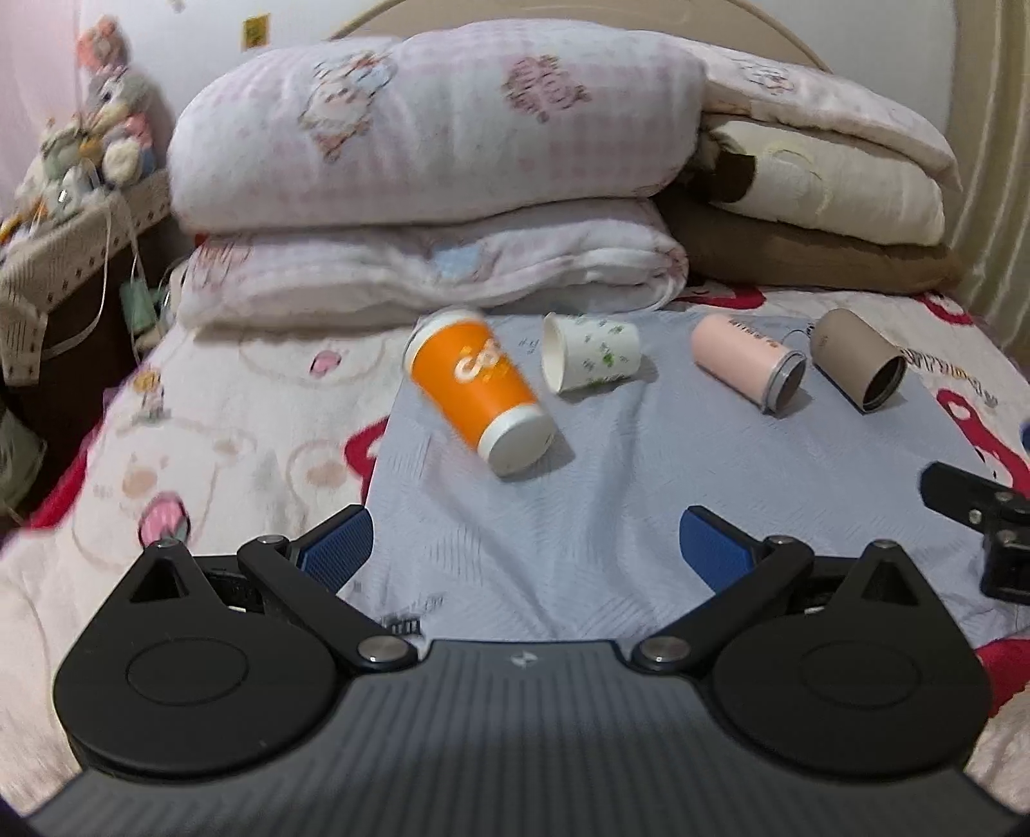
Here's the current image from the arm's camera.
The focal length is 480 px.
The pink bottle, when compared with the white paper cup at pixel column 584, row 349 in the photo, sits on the right.
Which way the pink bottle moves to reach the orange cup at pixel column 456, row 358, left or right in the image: left.
